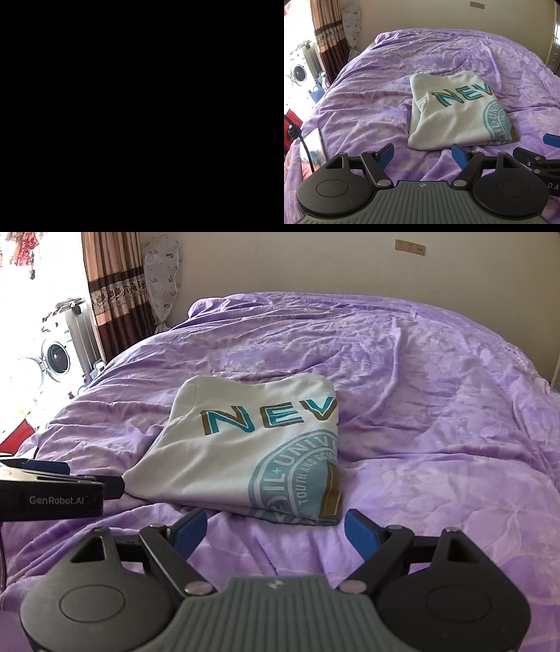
The estimated distance from the spot at pixel (333, 105) to the purple bedspread near (373, 96) is 123 mm.
The brown curtain near (328, 39) sits deeper in the scene than the white T-shirt near (449, 113), by 807 mm.
The purple bedspread near (373, 96) has a depth from the camera of 355 mm.
The distance separating the brown curtain near (328, 39) and the white T-shirt near (449, 113) is roughly 1716 mm.
